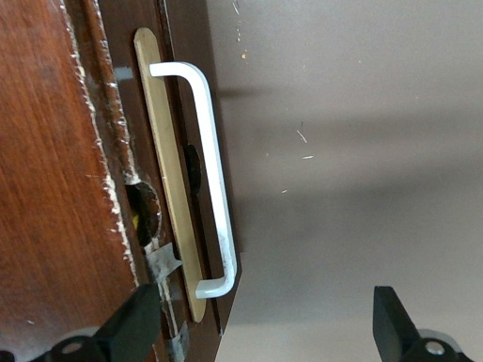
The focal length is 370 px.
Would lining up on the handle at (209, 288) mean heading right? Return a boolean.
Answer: False
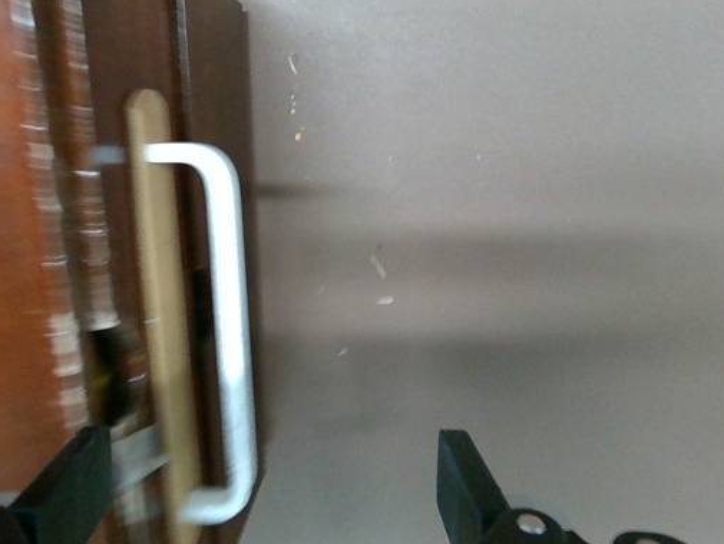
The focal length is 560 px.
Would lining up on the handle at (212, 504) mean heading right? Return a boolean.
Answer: False
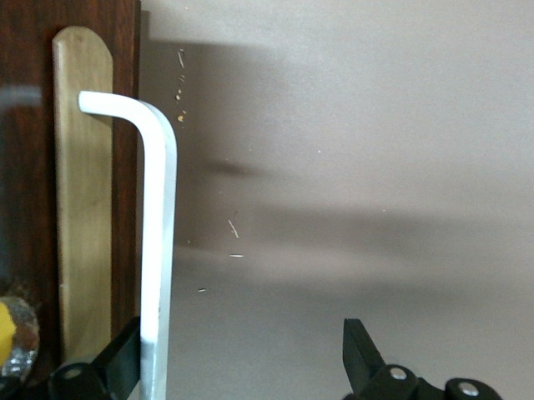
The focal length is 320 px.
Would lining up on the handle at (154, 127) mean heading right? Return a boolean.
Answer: False
